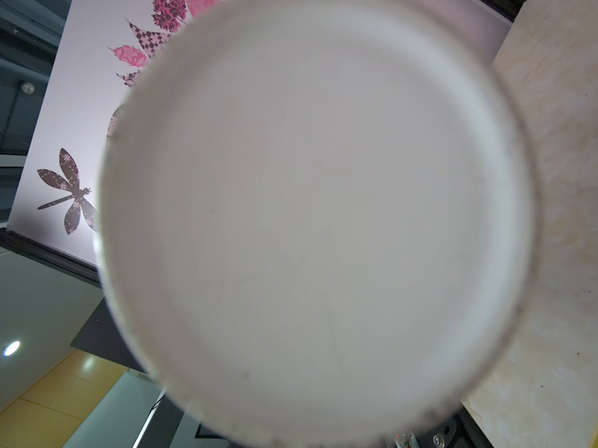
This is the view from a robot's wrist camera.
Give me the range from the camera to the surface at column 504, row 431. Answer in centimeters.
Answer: 27.9
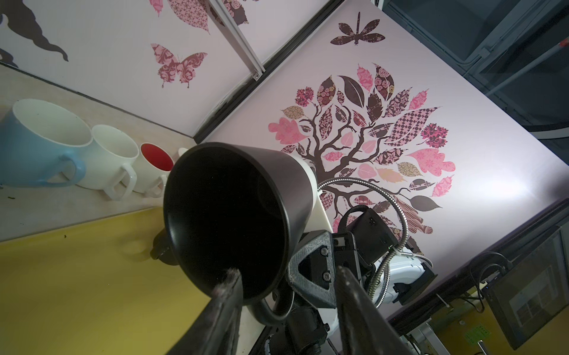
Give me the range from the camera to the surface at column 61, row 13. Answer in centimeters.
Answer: 42.7
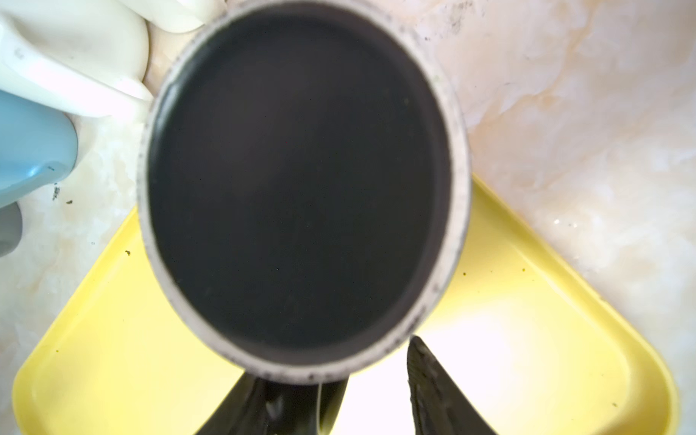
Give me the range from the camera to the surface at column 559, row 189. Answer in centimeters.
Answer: 12.7
